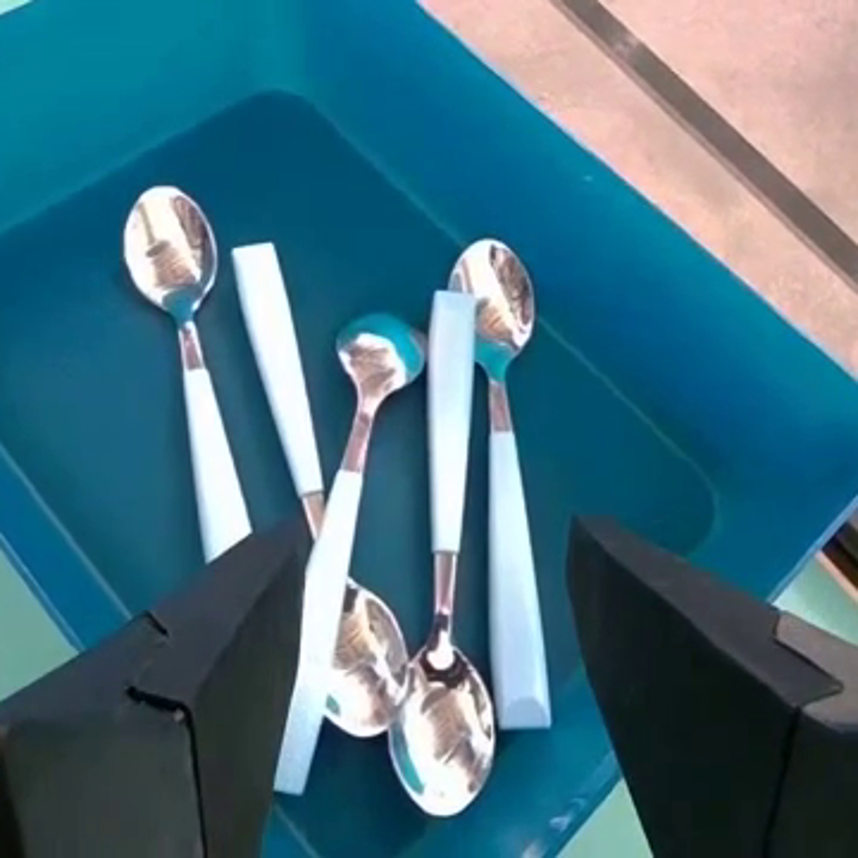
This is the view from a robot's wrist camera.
**Question:** In this wrist-cam shot, is the handle near x=334, y=537 on the left or the right side of the fingers?
A. left
B. right
**Answer:** A

**Question:** How far into the scene is the shiny spoon near x=442, y=737, counting from the camera?
A. 13.1 inches
B. 8.0 inches
C. 4.9 inches
D. 3.0 inches
**Answer:** B

**Question:** How far should I advance the hand so its fingertips are level with the handle near x=334, y=537?
A. 7.7 inches
B. 4.1 inches
**Answer:** B

